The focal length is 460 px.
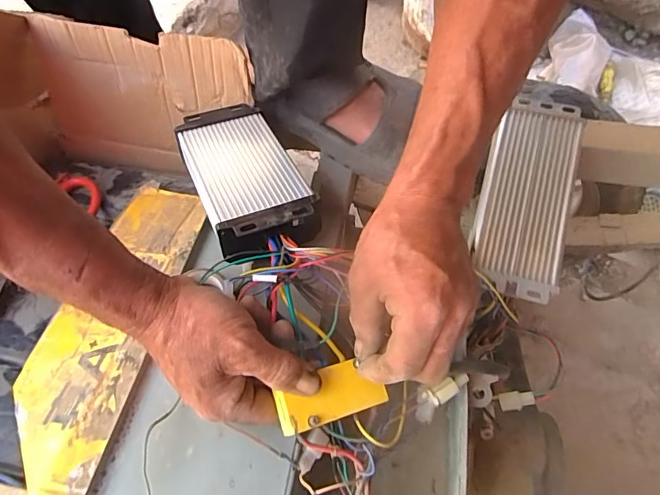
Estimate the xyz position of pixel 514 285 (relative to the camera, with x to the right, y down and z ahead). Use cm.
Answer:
(16.9, 3.5, 42.5)

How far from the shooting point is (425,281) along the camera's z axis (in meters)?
0.28

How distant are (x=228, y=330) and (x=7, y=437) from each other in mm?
230

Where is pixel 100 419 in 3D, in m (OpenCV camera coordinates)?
(-0.168, 0.126, 0.340)

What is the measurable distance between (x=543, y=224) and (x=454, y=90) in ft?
0.69

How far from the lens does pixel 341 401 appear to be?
0.33 meters

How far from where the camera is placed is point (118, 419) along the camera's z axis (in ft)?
1.10

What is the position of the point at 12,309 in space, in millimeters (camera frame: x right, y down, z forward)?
(-294, 58, 431)

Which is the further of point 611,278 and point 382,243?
point 611,278

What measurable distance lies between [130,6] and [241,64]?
25.0 centimetres

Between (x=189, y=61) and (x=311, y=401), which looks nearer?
(x=311, y=401)

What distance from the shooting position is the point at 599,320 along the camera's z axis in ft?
3.12

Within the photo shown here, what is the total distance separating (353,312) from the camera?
320 millimetres

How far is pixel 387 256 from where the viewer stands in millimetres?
292

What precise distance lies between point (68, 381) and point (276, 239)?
0.20 meters

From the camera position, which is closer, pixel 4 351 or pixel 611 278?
pixel 4 351

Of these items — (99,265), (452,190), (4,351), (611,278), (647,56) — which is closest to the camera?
(99,265)

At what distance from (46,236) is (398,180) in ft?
0.70

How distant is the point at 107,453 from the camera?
1.062ft

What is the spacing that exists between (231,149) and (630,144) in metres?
0.44

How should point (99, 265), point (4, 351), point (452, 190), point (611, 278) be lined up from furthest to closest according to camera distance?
point (611, 278), point (4, 351), point (452, 190), point (99, 265)

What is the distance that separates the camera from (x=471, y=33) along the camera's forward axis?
0.28m

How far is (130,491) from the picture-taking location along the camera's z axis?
31.4 cm
